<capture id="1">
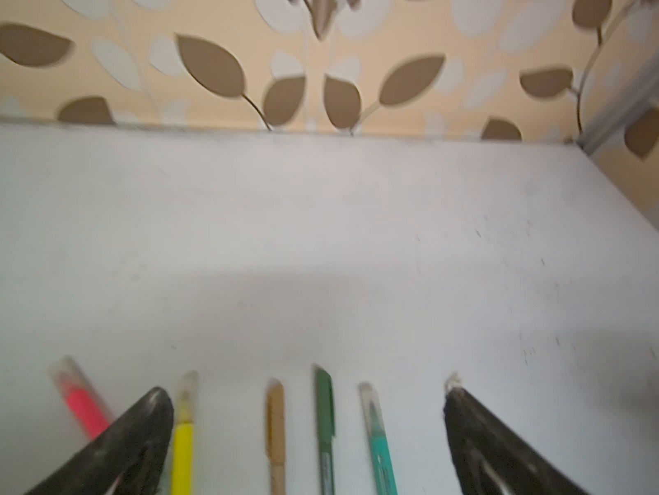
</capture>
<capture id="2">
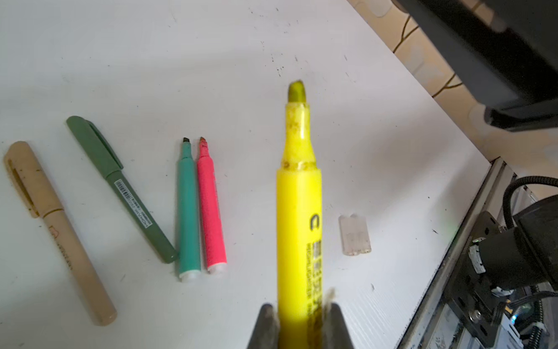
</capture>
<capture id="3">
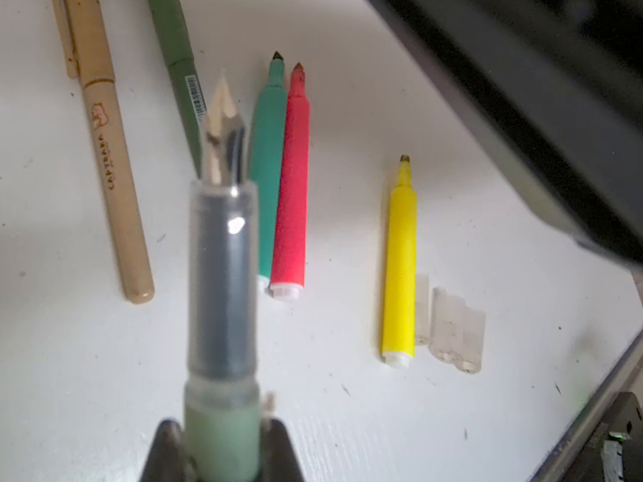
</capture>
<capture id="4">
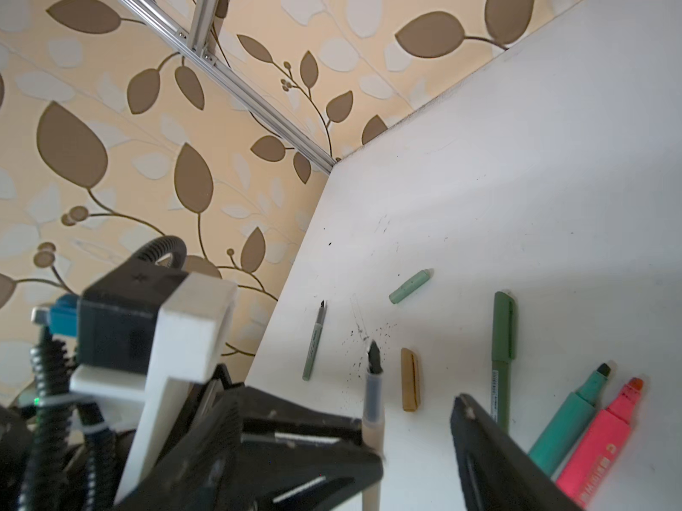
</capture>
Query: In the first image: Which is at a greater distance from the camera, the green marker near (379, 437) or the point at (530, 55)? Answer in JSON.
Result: {"answer": "point at (530, 55)"}
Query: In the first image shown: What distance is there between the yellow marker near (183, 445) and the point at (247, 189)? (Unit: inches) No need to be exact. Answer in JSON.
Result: {"answer_in": 12}
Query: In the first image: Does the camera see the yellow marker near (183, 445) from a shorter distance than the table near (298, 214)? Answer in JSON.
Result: {"answer": true}
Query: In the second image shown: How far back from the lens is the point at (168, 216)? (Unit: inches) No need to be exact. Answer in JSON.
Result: {"answer_in": 9}
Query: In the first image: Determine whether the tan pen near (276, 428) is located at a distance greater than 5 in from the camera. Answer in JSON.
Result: {"answer": true}
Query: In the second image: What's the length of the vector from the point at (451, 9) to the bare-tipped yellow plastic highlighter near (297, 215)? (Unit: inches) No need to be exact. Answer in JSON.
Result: {"answer_in": 3}
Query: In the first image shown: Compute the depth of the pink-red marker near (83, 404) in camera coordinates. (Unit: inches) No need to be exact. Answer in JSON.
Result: {"answer_in": 9}
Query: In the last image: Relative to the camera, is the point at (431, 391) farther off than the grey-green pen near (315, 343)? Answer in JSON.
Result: {"answer": false}
